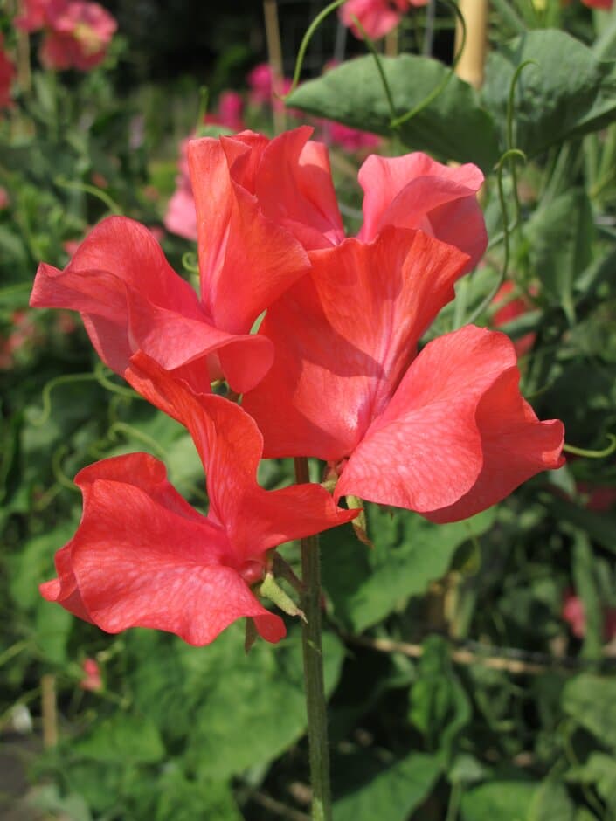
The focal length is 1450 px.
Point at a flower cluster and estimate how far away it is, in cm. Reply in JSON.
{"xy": [288, 376], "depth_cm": 22.5}
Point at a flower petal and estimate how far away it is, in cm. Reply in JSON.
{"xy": [348, 340], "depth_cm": 22.7}
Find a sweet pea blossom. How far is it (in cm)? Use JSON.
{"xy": [379, 368], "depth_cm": 22.8}
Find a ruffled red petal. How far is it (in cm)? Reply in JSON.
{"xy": [453, 432], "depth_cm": 20.8}
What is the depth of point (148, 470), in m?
0.223
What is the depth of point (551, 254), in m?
0.330
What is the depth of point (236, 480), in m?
0.214
